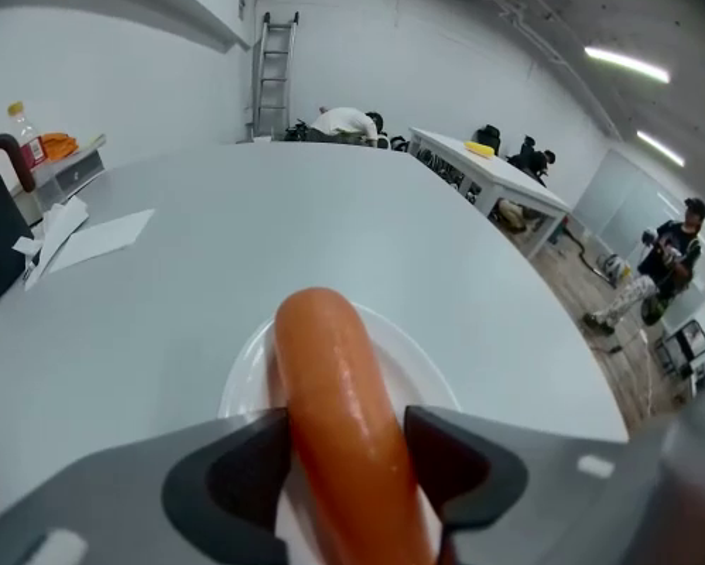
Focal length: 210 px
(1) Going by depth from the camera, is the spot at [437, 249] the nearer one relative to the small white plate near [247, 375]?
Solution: no
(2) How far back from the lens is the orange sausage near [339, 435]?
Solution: 0.079 m
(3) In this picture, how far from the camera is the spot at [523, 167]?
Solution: 2.841 m
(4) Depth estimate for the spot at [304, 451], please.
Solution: 0.081 m
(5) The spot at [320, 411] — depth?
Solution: 0.085 m
